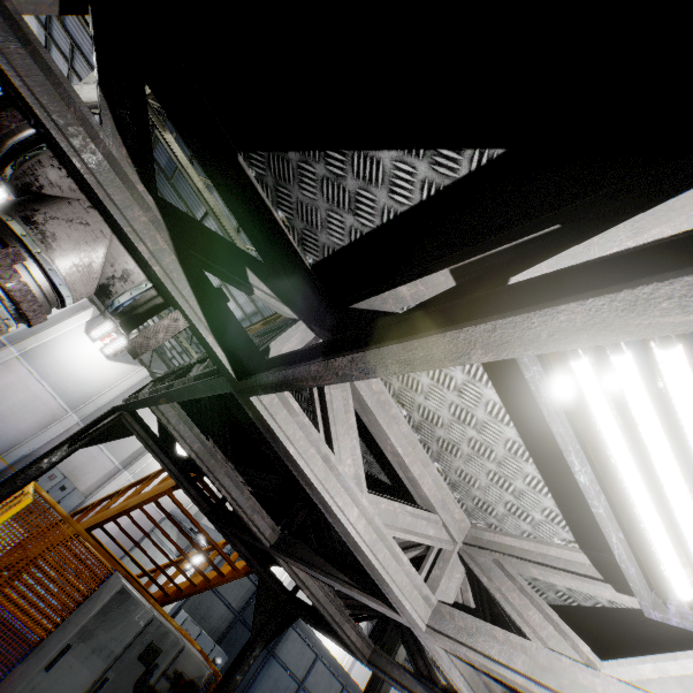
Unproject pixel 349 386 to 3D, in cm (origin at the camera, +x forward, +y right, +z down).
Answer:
(233, 2, 25)

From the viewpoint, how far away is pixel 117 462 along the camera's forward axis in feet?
64.7

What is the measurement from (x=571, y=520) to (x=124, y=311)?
2739mm

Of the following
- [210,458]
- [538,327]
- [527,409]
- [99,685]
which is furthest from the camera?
[99,685]

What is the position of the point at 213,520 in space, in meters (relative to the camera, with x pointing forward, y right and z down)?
(5.20, -1.85, 2.42)

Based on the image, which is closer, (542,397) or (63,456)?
(542,397)

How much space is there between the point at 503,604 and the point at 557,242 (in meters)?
2.23

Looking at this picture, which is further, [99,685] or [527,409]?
[99,685]

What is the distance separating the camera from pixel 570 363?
1296 millimetres

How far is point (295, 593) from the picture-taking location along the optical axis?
605 centimetres

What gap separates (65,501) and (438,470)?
70.0ft

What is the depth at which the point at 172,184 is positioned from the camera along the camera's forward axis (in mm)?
11360

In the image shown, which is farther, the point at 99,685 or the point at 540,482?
the point at 99,685

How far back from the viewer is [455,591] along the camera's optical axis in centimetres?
260

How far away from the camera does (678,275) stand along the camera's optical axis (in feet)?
1.87

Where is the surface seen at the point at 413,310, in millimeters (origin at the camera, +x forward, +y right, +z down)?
(1238, 228, -123)

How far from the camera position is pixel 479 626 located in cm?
222

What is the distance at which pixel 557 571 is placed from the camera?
2223 mm

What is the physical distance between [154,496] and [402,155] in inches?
268

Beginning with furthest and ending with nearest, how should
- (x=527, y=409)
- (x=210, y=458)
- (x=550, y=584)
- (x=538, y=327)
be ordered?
(x=210, y=458)
(x=550, y=584)
(x=527, y=409)
(x=538, y=327)

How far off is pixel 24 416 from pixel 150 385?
17988mm

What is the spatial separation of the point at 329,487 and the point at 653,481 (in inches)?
58.9

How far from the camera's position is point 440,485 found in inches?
107
